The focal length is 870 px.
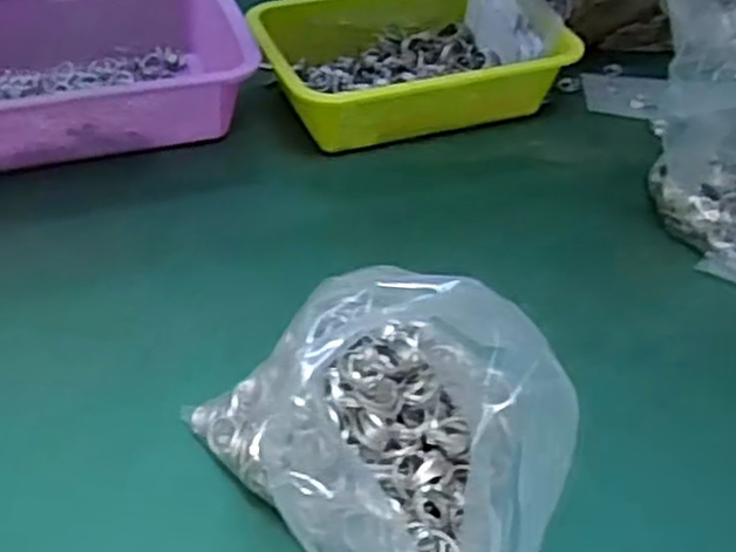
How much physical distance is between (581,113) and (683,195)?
0.18 metres

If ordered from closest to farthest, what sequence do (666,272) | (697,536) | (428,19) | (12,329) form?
(697,536)
(12,329)
(666,272)
(428,19)

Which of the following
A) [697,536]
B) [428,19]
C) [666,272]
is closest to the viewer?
[697,536]

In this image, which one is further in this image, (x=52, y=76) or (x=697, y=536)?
(x=52, y=76)

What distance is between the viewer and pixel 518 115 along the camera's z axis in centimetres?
80.6

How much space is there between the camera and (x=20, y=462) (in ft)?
1.70

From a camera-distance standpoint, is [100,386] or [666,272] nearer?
[100,386]

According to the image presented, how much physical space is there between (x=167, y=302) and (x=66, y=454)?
131 mm

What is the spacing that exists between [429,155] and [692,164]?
8.14 inches

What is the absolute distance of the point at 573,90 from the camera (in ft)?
2.85

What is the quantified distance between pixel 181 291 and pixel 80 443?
0.440 feet

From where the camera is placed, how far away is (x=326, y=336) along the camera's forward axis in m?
0.34

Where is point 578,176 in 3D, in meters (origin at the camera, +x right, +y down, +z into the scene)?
(0.173, -0.083, 0.734)

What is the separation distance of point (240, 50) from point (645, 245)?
0.37m

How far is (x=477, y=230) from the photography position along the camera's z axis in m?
0.69

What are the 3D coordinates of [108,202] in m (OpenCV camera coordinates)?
(-0.213, -0.061, 0.698)

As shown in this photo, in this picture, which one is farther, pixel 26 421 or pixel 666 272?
pixel 666 272

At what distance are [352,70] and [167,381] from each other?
401mm

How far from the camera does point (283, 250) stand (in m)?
0.65

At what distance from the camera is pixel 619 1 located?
3.136 feet

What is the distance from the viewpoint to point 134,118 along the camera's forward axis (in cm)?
72.4

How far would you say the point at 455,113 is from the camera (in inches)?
29.94

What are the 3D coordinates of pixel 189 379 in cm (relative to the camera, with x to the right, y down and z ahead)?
(-11.7, 6.7, 56.2)
